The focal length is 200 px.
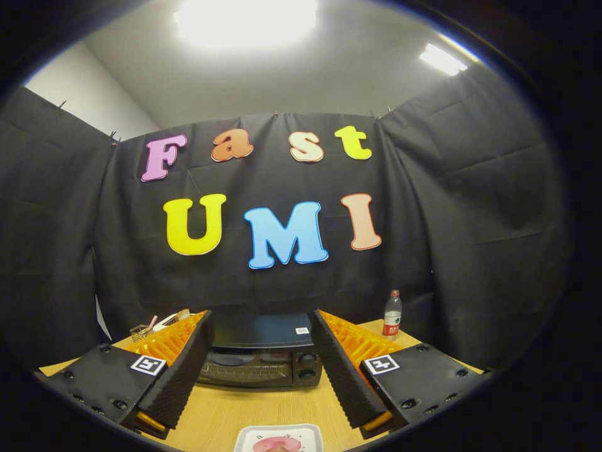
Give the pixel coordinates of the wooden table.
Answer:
[218, 414]

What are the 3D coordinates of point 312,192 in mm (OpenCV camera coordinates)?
(59, -184, 961)

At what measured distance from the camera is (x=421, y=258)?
0.892m

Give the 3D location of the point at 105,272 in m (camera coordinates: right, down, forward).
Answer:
(-0.969, 0.271, 0.626)

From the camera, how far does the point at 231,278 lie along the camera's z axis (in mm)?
796

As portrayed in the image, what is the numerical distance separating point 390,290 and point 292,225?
2.010 feet

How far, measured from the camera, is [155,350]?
6.2 centimetres

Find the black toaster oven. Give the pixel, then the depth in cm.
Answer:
(261,357), 32.6 cm

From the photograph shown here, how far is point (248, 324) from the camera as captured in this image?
0.487 metres

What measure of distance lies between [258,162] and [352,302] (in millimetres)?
905

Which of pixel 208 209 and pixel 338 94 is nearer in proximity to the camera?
pixel 208 209

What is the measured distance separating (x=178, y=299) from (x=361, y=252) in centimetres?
88.1

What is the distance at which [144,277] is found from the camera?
0.709 meters

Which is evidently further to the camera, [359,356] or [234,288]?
[234,288]

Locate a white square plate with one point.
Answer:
(246,434)

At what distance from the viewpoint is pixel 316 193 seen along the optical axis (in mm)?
962

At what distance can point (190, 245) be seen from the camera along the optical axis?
0.797 meters

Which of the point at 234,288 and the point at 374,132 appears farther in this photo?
the point at 374,132

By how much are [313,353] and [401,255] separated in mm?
765

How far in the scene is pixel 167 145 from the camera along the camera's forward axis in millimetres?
907
